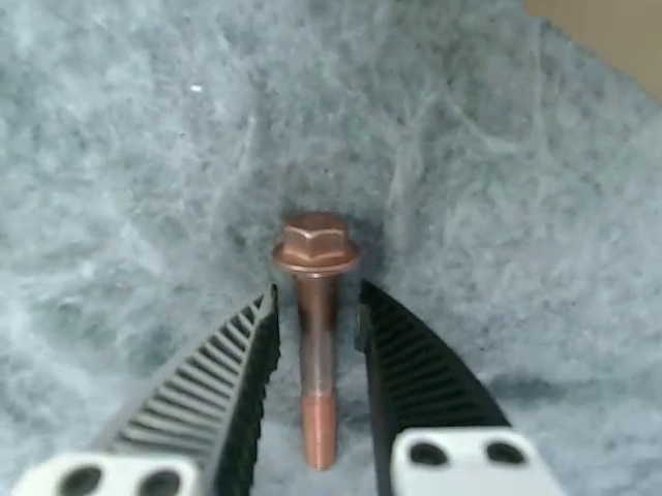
Please tell me the depth of the bolt @ [316, 243] as seen from the camera. Tell me briefly.
Answer:
Around 10.8 centimeters.
how far away is pixel [144, 159] from the camera in this shot
Tell me briefly.
Answer:
Approximately 11.2 centimeters.
Who is nearer to the camera, pixel [343, 431] or pixel [78, 253]? Answer in a sentence.
Answer:
The nearer one is pixel [78, 253].
Pixel [502, 36] — depth? Tell me briefly.
Answer:
Depth: 10.6 centimeters.
Need the farther of pixel [445, 279] and pixel [541, 471] from the camera. Answer in a sentence.
Answer:
Pixel [445, 279], it's more distant.
